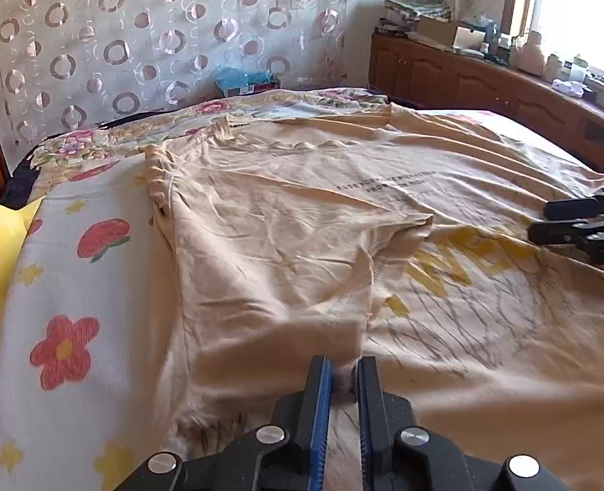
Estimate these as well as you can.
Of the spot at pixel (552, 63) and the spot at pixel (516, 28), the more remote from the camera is the spot at pixel (516, 28).
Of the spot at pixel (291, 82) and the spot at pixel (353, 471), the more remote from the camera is the spot at pixel (291, 82).
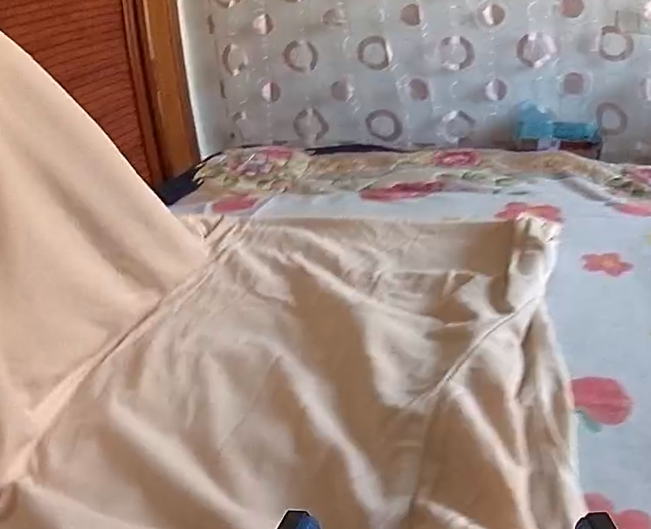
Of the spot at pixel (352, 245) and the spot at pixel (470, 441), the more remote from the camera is the spot at pixel (352, 245).
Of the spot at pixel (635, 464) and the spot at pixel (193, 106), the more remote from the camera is the spot at pixel (193, 106).
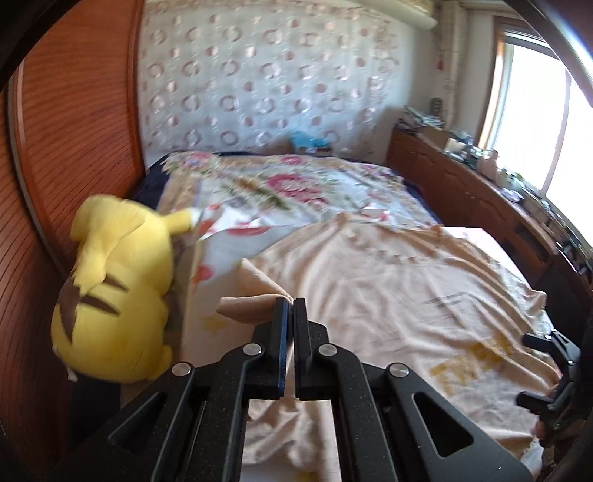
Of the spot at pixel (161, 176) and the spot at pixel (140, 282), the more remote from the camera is the spot at pixel (161, 176).
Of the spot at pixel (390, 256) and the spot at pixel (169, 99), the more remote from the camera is the spot at pixel (169, 99).
